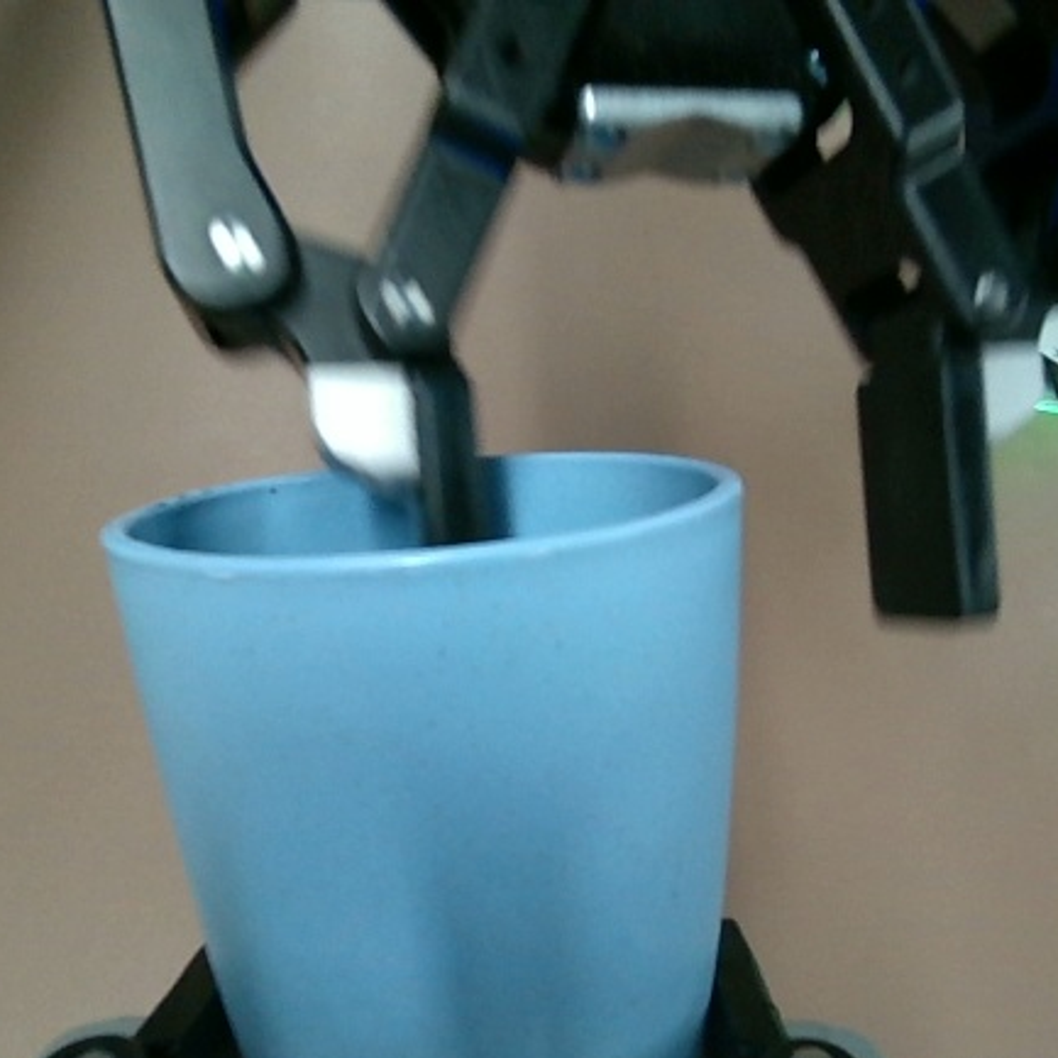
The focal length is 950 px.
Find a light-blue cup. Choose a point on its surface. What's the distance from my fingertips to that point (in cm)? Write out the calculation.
Where the fingertips would meet: pixel (483, 955), depth ≈ 16.4 cm
Light-blue cup: pixel (445, 763), depth ≈ 8.8 cm
Forward = object depth − fingertip depth = 8.8 − 16.4 = -7.6 cm
Right of the fingertips ≈ 0.1 cm
Down from the fingertips ≈ -4.7 cm
Distance = √(forward² + right² + down²) = √((-7.6)² + 0.1² + (-4.7)²) = 8.9 cm
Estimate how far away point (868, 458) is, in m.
0.172
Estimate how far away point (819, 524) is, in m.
0.689
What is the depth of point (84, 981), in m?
0.449
